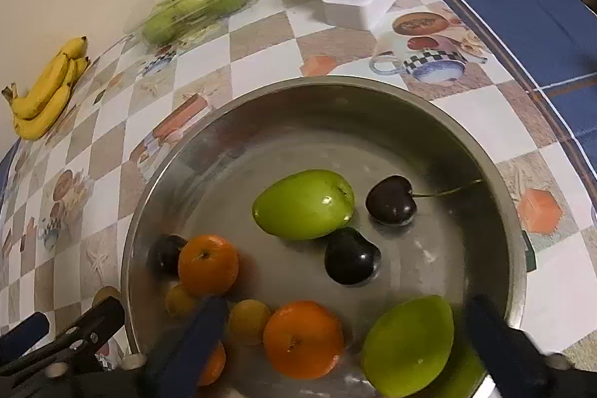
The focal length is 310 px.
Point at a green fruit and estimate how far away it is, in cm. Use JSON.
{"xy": [306, 204], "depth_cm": 15.2}
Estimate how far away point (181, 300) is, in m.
0.159
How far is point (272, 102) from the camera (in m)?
0.189
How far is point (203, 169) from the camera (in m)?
0.197
